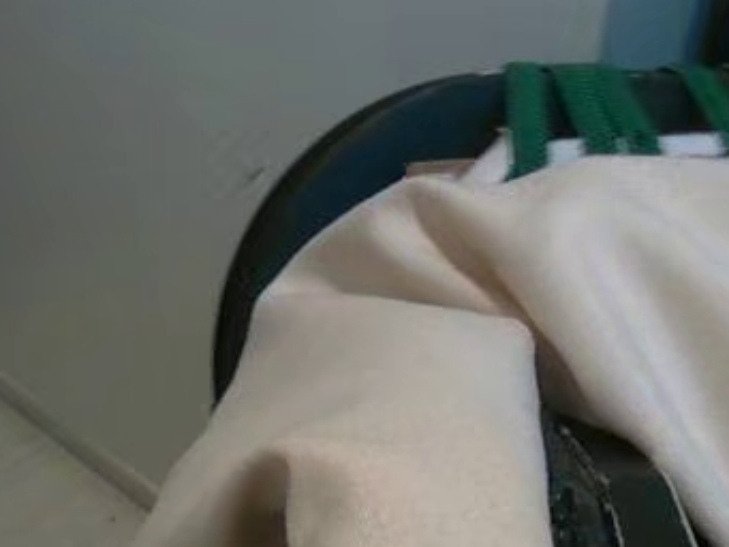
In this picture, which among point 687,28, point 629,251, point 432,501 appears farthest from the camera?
point 687,28

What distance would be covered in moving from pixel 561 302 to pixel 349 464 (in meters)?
0.035

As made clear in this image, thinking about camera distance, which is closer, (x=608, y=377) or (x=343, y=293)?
(x=608, y=377)

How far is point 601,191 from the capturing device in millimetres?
105

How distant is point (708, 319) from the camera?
0.288 feet

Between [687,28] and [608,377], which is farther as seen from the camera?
[687,28]

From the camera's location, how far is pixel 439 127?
398 mm

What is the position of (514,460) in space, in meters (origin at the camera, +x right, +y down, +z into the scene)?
(0.011, 0.014, 0.066)

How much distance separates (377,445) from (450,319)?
0.081 feet

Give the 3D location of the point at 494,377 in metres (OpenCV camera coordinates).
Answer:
(0.011, 0.009, 0.076)

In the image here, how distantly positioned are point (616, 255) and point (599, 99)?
12.56 inches

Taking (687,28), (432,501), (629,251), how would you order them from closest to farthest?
(432,501) < (629,251) < (687,28)

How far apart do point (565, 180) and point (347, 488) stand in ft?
0.196

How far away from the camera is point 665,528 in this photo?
6.3cm

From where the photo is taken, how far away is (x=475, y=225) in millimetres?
107

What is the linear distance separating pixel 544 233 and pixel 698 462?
3.5cm

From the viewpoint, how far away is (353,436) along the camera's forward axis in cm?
6.9

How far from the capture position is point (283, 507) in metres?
0.074

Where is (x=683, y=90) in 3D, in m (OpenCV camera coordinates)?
(0.148, -0.084, 0.409)

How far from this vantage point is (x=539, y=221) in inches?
3.96

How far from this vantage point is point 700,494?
6.8 centimetres

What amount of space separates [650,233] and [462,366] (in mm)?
33
